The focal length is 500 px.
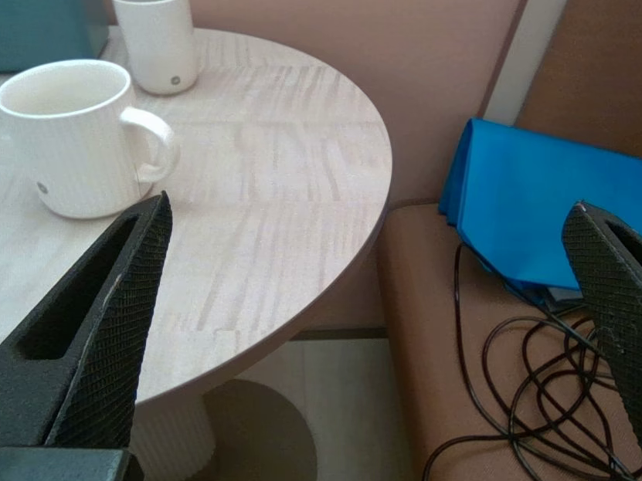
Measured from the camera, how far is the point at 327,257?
35.7 cm

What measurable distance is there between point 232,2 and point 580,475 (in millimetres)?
737

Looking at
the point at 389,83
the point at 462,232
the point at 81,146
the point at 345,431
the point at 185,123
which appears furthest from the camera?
the point at 345,431

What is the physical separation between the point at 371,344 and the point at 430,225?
0.417 m

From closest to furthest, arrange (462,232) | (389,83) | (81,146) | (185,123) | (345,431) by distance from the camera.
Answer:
(81,146)
(185,123)
(462,232)
(389,83)
(345,431)

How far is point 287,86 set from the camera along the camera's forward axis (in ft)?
1.861

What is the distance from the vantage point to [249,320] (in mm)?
319

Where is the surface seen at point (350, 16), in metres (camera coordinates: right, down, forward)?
(0.043, -0.328, 0.716)

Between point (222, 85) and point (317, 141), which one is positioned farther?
point (222, 85)

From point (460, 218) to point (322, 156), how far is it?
0.303 metres

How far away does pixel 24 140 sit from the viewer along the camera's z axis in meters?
0.350

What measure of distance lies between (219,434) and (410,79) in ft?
2.419

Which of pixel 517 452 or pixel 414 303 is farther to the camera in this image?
pixel 414 303

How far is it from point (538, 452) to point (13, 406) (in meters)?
0.591

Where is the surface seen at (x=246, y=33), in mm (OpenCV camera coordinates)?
(-111, -307, 731)

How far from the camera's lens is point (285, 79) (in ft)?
1.905

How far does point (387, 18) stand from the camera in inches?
28.30

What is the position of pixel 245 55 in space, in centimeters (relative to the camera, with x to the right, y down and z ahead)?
(-9.6, -23.5, 62.9)

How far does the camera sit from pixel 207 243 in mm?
375

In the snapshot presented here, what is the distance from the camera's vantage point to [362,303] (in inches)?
44.21

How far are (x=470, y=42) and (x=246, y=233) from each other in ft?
1.804

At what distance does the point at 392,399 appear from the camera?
1.056 m

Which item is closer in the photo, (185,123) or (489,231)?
(185,123)
